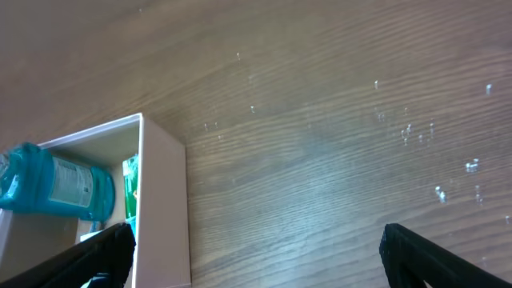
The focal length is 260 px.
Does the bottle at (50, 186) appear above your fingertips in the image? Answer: yes
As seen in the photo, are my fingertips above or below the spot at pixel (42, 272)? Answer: above
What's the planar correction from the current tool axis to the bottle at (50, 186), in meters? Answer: left 0.239 m, down 0.101 m
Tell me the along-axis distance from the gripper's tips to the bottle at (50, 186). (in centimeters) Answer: ~17.9 cm
